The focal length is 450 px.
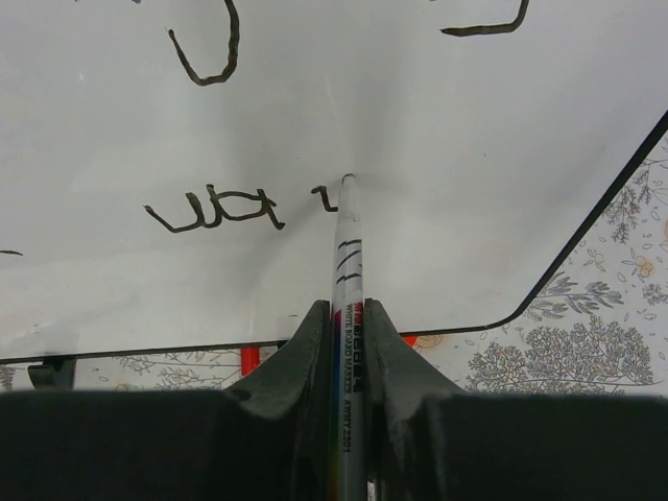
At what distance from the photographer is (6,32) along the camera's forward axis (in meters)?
0.122

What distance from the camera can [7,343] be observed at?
0.279 meters

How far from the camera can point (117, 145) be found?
0.157m

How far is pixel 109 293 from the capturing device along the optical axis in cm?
23.8

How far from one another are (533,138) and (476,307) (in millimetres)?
143

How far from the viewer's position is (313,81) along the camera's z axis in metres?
0.139

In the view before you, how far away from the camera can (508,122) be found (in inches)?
6.09

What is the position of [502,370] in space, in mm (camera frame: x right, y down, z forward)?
(128, 91, 337)

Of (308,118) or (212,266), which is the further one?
(212,266)

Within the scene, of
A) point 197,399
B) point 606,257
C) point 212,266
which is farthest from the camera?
point 606,257

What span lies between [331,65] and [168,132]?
0.195 feet

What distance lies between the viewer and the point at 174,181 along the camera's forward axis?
17.2 cm

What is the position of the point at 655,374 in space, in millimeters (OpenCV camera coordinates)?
(257, 99, 346)

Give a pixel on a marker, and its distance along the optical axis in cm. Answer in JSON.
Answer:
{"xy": [346, 246], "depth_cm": 14.5}

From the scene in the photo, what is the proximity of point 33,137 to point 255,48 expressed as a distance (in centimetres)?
8.2

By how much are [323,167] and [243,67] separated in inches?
1.89

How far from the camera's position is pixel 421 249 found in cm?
22.0

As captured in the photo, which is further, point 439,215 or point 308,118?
point 439,215
